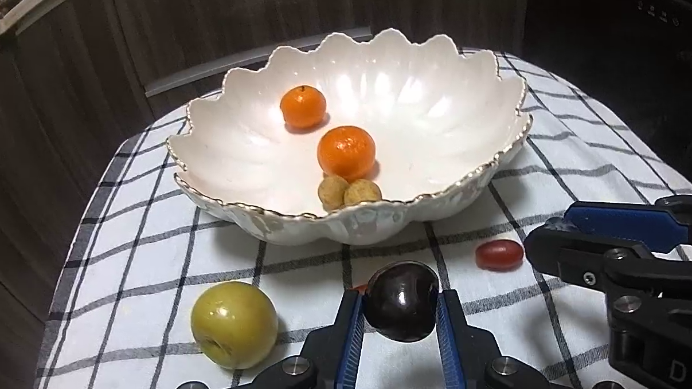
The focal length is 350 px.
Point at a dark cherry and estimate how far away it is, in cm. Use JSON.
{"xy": [402, 301], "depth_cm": 11.0}
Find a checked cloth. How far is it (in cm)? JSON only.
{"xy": [135, 279], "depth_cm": 21.2}
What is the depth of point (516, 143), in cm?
20.4
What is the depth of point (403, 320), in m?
0.11
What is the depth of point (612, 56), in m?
0.55
